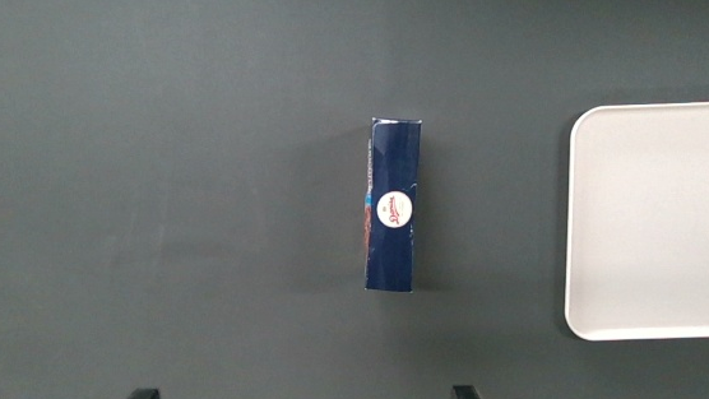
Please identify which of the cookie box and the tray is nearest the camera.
The cookie box is in front.
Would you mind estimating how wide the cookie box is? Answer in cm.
It's about 4.3 cm across.
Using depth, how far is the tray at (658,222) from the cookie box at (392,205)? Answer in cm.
My estimate is 32.8 cm.
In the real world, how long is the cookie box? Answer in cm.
It's 15.2 cm long.
